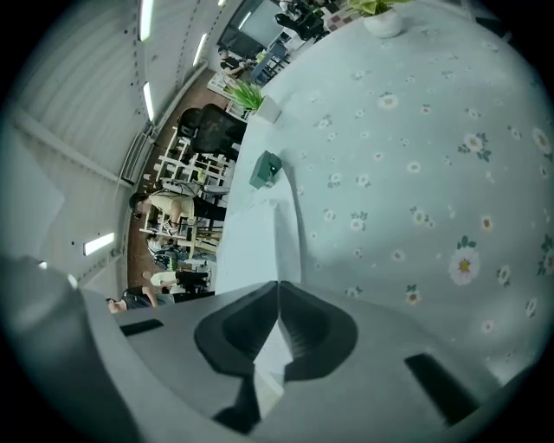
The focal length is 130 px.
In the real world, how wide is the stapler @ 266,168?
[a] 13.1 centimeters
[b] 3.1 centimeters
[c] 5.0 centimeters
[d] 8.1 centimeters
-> b
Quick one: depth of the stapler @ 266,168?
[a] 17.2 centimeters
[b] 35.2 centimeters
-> a
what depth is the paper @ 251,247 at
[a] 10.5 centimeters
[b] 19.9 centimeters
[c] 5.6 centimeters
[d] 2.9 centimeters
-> b
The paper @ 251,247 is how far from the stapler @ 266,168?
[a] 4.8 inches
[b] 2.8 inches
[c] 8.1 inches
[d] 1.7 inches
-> a
